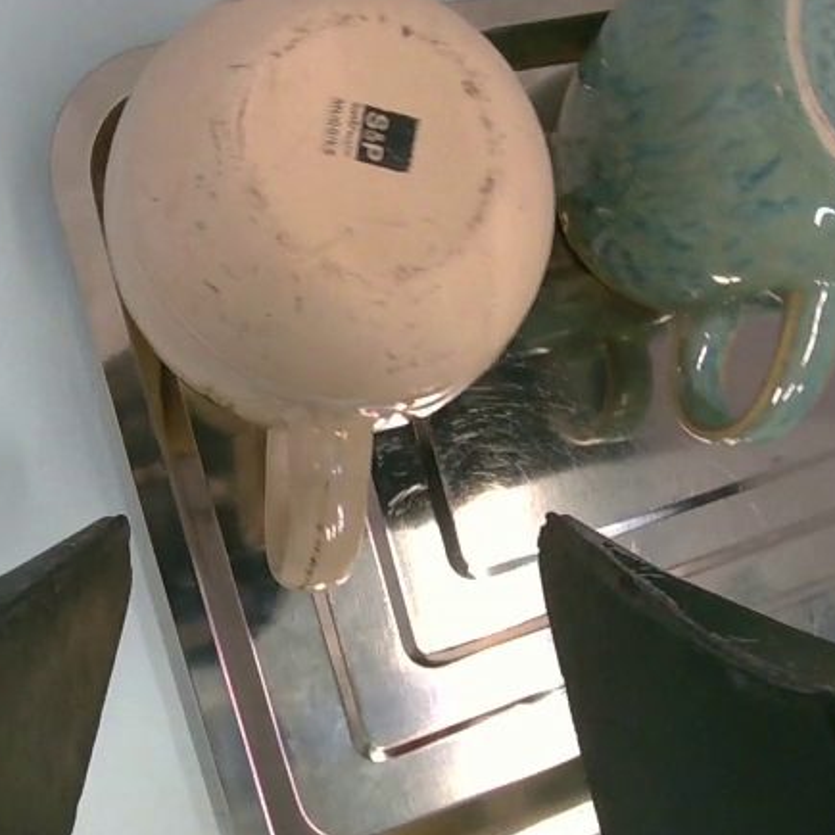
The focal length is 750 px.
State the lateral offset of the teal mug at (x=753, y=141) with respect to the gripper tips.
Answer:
9.4cm right, approximately.
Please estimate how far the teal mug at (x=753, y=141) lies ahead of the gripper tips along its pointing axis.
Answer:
7.7cm forward.
